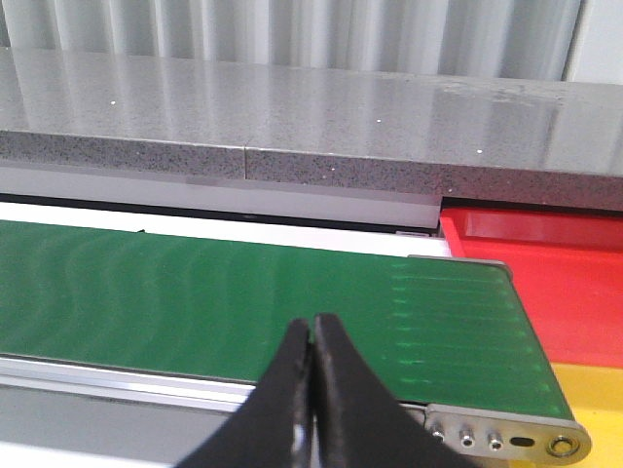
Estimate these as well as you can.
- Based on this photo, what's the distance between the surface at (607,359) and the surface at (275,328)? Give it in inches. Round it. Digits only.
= 9
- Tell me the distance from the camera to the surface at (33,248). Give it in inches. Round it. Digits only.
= 14
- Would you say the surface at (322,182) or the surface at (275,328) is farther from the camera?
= surface at (322,182)
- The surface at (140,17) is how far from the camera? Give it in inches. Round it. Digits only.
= 39
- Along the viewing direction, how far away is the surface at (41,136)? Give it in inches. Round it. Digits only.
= 22
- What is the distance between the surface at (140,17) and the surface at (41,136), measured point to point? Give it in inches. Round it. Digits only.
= 22
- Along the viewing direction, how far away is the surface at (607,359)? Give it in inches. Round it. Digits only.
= 13
